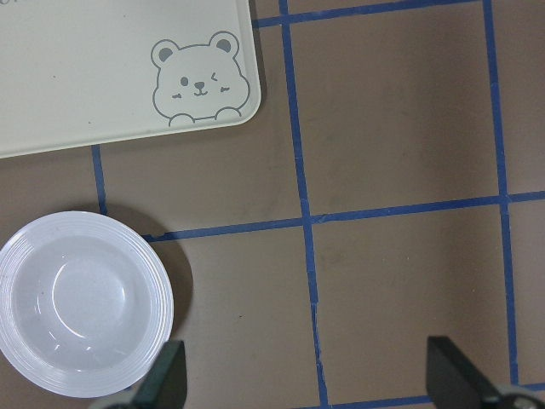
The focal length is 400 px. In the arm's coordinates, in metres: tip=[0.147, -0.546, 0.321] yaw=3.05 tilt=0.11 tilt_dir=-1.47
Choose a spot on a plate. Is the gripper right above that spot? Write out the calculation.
Plate: at (86, 291)
Where the gripper would land: (290, 250)
Error right in the image ≈ -0.254 m
Error up in the image ≈ -0.047 m
Image right, in the arm's axes = (cos(yaw), sin(yaw)) = (cos(3.05), sin(3.05)) = (-0.996, 0.091)
Image up, in the arm's axes = (-sin(yaw), cos(yaw)) = (-0.091, -0.996)
Move = error right × image right + error up × image up = -0.254 × (-0.996, 0.091) + (-0.047) × (-0.091, -0.996) = (0.257, 0.024) m
Goal = tip + move = (0.147, -0.546) + (0.257, 0.024) = (0.404, -0.522) m
Distance to move = √(0.257² + 0.024²) = 0.258 m
Lined up (within 0.02 m)? 0.258 ≥ 0.02, so no
